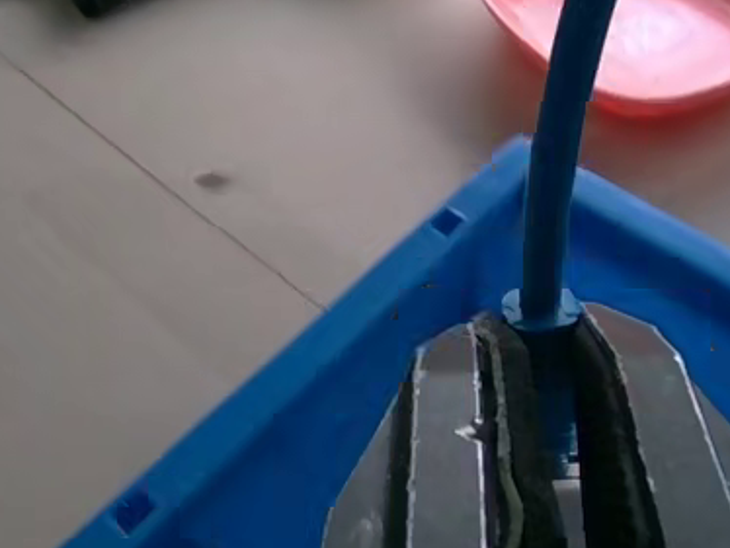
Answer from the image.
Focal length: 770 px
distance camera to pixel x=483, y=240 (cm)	19
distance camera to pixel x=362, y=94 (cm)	37
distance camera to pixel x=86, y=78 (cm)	39
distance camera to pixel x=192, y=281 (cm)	31
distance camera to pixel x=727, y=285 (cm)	16
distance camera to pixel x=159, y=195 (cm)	34
